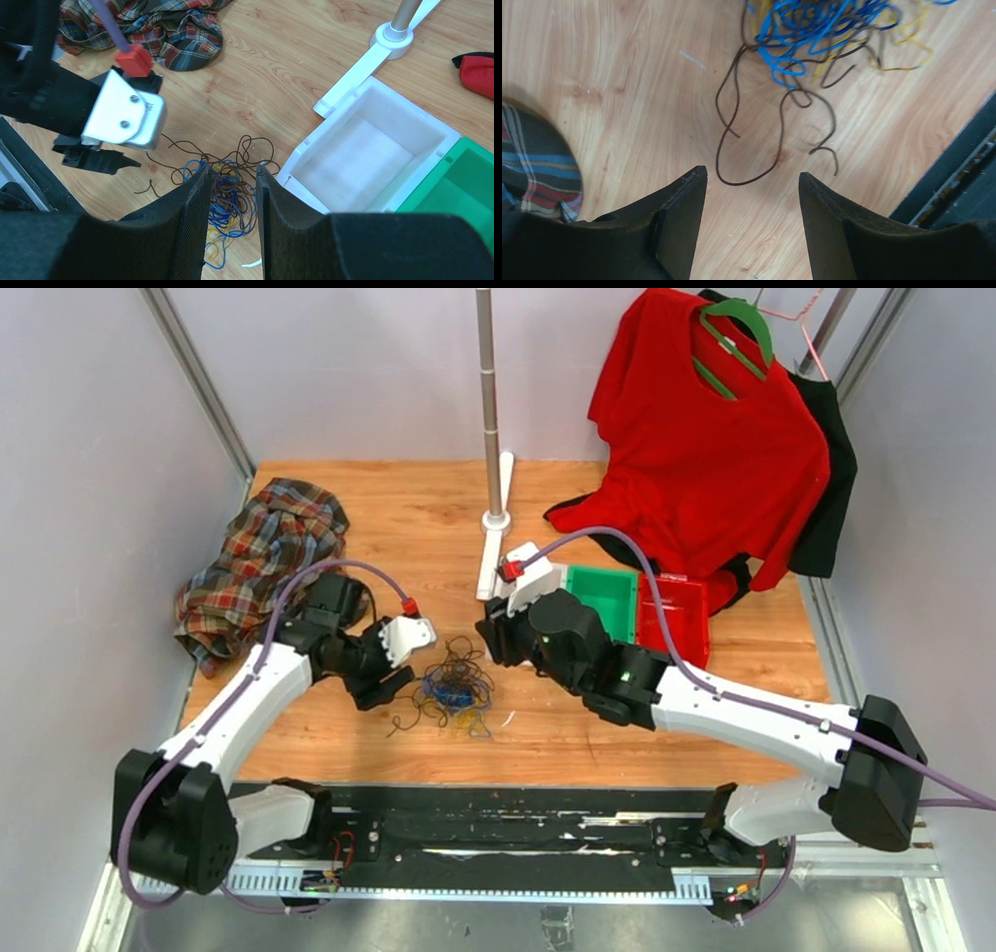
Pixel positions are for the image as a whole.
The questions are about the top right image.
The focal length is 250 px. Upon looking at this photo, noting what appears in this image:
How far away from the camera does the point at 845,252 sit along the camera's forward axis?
0.07m

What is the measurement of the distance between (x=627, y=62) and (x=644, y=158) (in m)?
0.08

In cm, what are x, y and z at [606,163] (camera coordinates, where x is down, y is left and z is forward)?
(1.9, 13.3, 22.6)

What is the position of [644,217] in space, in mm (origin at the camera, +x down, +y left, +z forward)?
(22, 33, 75)

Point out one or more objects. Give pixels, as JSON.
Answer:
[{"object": "dark strand", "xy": [731, 116]}]

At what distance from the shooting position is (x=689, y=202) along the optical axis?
11.1 cm

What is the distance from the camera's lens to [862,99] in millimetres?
192

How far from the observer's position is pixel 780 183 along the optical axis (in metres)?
0.22

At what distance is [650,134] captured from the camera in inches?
8.38

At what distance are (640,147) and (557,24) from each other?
0.359 feet

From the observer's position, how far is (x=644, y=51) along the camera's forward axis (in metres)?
0.19

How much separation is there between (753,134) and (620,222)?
14.8 centimetres

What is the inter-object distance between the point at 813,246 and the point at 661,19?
0.585 feet

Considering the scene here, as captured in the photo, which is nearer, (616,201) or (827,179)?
(827,179)

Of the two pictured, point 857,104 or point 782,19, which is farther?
point 857,104

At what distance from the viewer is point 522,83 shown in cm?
20.4

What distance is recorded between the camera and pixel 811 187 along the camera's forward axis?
0.372 feet

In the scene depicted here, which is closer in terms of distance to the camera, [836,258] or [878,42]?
[836,258]
